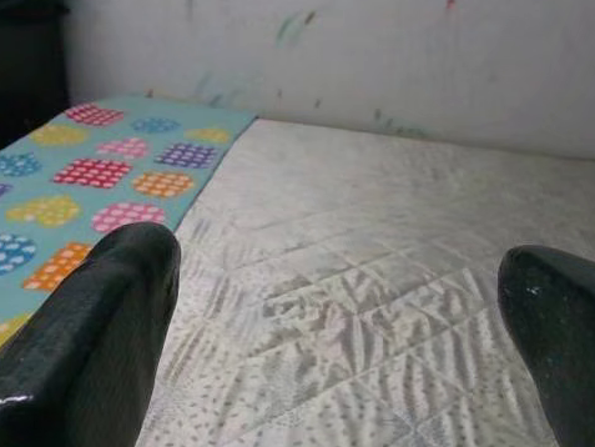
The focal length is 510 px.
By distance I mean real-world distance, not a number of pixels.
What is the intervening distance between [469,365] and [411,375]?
85 mm

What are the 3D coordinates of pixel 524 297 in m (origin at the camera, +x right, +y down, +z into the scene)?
(0.041, 0.014, 0.092)

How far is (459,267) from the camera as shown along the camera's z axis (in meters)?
0.86

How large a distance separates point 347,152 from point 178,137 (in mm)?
428

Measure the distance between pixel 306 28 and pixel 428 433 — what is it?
118.7 cm

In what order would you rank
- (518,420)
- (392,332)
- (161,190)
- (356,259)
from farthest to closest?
(161,190) → (356,259) → (392,332) → (518,420)

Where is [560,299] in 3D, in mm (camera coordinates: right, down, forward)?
(42, 12, 81)

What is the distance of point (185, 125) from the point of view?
1.37 metres

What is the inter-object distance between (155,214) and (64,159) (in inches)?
12.50

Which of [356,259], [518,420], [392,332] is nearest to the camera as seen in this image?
[518,420]

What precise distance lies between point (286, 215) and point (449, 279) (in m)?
0.33

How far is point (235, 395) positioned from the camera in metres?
0.57

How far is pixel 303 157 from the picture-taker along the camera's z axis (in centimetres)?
127.2

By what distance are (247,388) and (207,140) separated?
83.6cm

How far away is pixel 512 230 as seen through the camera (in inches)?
39.80

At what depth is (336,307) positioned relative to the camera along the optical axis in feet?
2.41

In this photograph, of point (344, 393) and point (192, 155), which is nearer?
point (344, 393)

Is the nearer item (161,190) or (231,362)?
(231,362)

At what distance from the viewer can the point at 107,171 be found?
1080mm

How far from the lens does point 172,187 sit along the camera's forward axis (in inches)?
40.95

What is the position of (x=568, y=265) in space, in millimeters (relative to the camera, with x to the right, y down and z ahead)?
(44, 7, 82)

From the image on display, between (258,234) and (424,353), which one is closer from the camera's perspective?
(424,353)

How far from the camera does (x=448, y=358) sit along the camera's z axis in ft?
2.15
